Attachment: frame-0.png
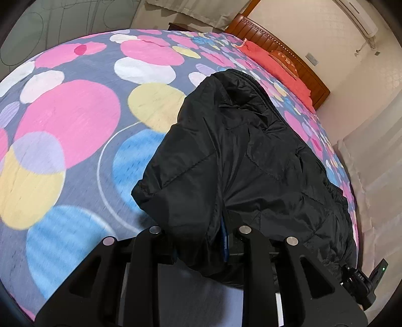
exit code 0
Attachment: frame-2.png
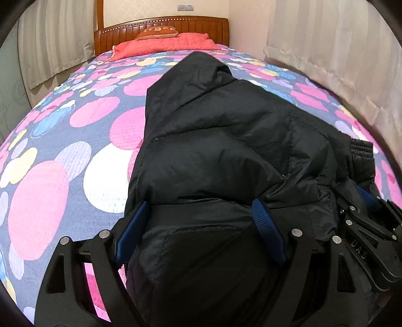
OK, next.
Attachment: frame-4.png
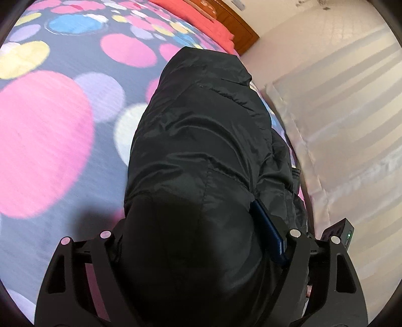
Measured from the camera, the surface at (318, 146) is 60.5cm away.
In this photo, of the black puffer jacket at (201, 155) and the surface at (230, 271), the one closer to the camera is the surface at (230, 271).
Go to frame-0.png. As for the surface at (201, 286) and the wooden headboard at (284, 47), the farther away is the wooden headboard at (284, 47).
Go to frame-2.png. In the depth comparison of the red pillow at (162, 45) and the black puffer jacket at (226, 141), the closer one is the black puffer jacket.
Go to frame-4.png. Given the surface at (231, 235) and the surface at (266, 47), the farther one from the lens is the surface at (266, 47).
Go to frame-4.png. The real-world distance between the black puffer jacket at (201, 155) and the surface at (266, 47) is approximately 165.2cm.
